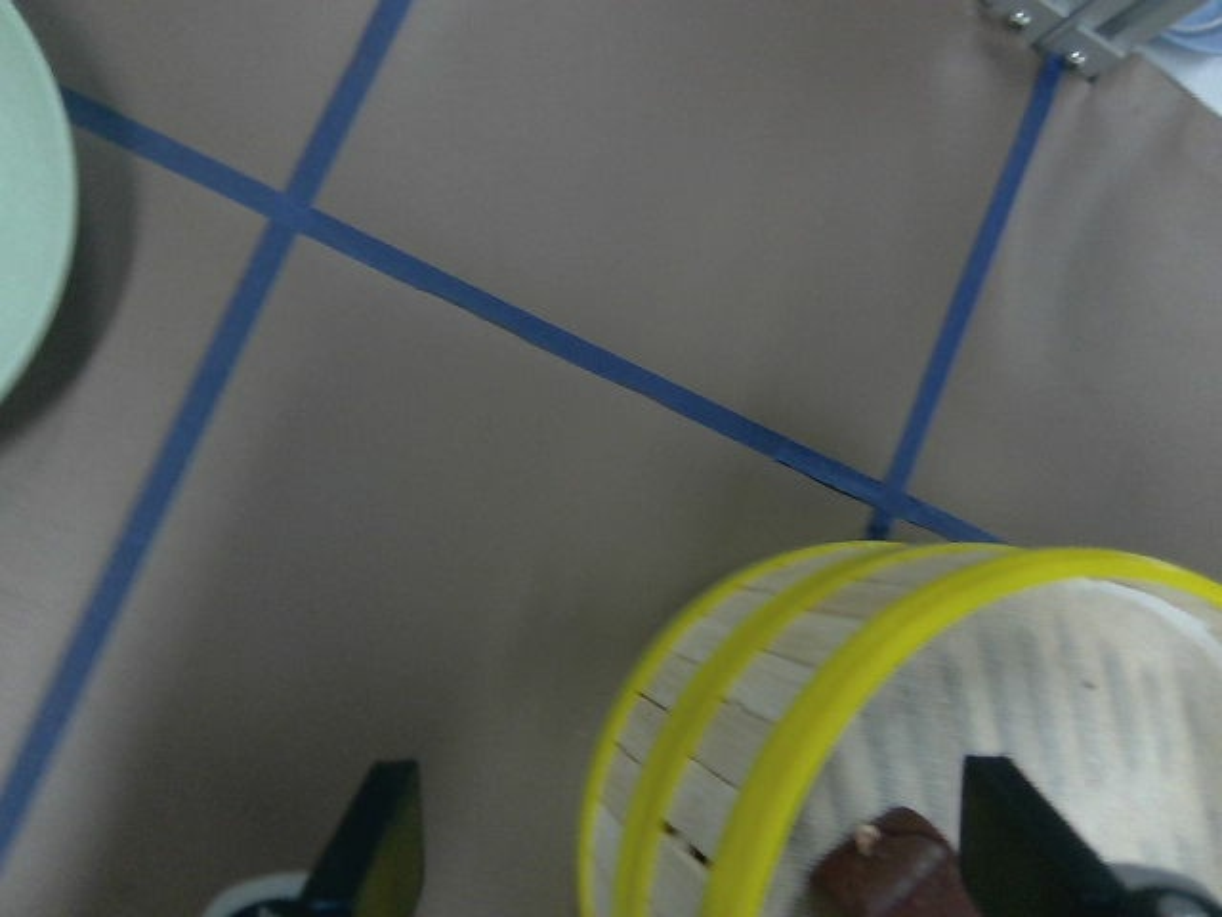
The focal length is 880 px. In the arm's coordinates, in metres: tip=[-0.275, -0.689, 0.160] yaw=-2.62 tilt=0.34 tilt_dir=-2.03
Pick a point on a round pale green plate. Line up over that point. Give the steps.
Round pale green plate: pixel (35, 142)
Going straight down, the gripper lands at: (528, 661)
Gap right in the image ≈ -0.154 m
Gap up in the image ≈ 0.165 m
Image right, in the arm's axes = (cos(yaw), sin(yaw)) = (cos(-2.62), sin(-2.62)) = (-0.867, -0.498)
Image up, in the arm's axes = (-sin(yaw), cos(yaw)) = (0.498, -0.867)
Move = gap right * image right + gap up * image up = -0.154 * (-0.867, -0.498) + 0.165 * (0.498, -0.867) = (0.216, -0.066) m
Target = tip + move = (-0.275, -0.689) + (0.216, -0.066) = (-0.059, -0.755) m
Length of the move = sqrt(0.216^2 + (-0.066)^2) = 0.226 m
Already lined up (within 0.02 m)? 0.226 >= 0.02, so no
